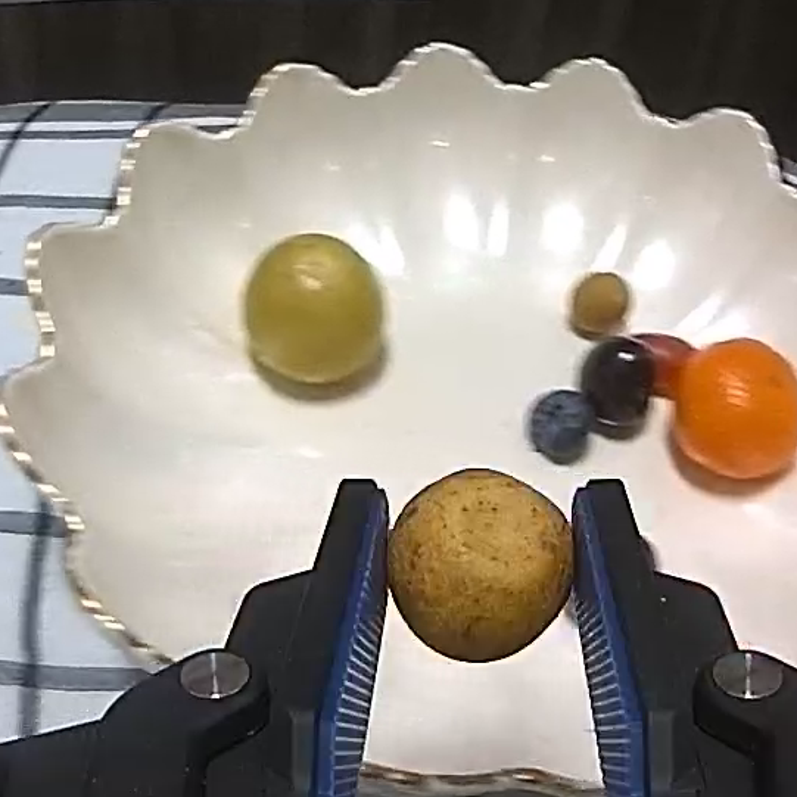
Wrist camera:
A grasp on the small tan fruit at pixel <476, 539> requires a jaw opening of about 2.4 cm.
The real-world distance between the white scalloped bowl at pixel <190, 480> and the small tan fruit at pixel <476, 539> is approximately 17.2 cm.
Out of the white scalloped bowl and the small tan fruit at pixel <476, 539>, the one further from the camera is the white scalloped bowl.
